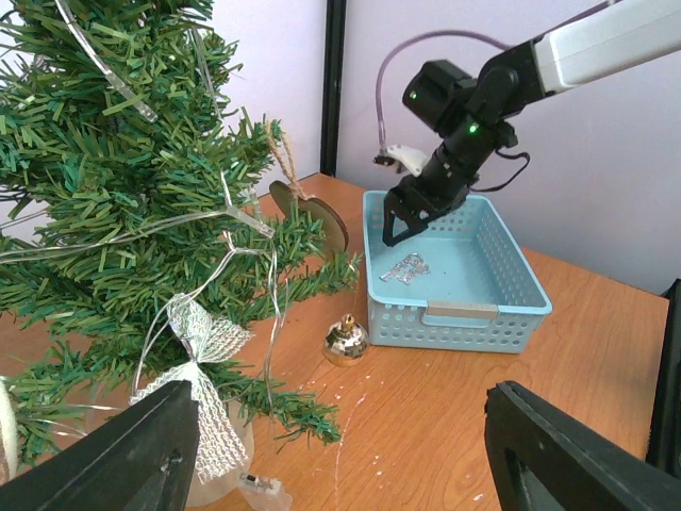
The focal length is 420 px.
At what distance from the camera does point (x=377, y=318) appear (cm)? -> 48.2 centimetres.
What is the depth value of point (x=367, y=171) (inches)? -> 38.6 inches.
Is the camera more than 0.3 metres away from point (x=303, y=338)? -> Yes.
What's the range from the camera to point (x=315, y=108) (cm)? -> 92.8 centimetres.
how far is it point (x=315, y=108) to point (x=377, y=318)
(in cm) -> 60.9 centimetres.
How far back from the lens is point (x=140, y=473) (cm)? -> 7.8 centimetres.
